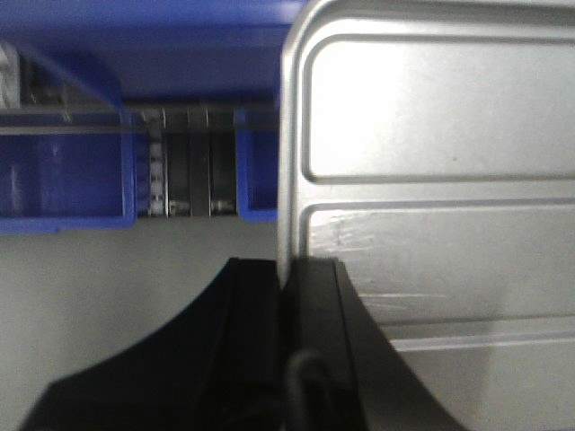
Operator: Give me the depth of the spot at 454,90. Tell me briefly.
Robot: Relative to the camera, the spot at 454,90 sits at a depth of 12.3 cm.
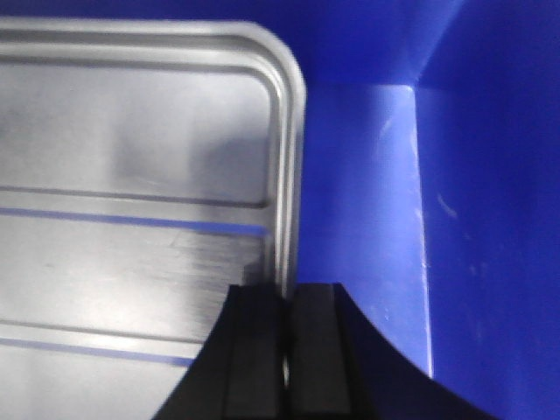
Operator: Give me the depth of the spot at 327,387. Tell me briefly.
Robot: Relative to the camera, the spot at 327,387 sits at a depth of 7.9 cm.
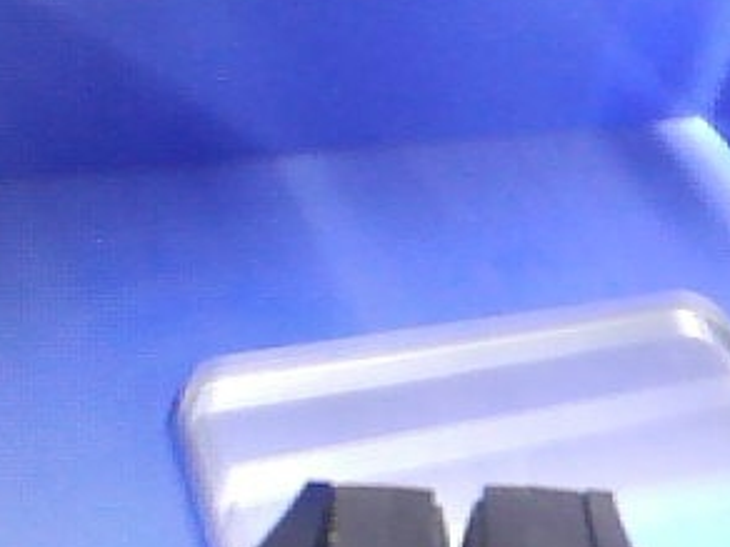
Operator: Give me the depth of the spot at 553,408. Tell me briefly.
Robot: Relative to the camera, the spot at 553,408 sits at a depth of 45.6 cm.
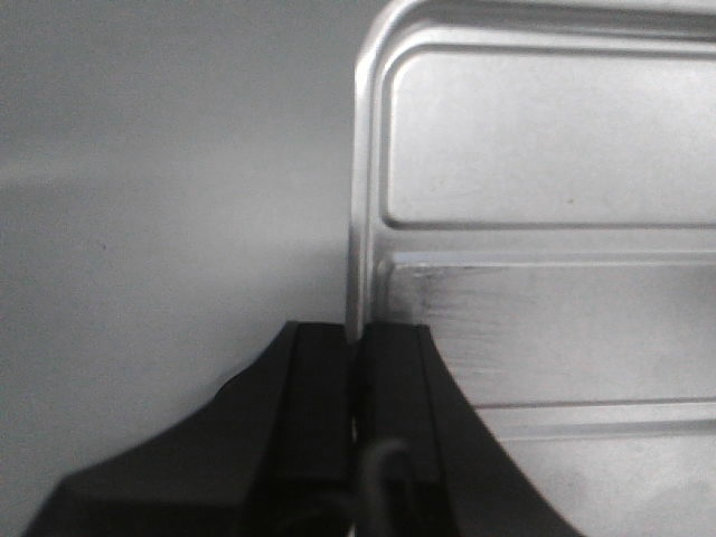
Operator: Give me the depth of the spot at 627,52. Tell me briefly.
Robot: Relative to the camera, the spot at 627,52 sits at a depth of 11.6 cm.
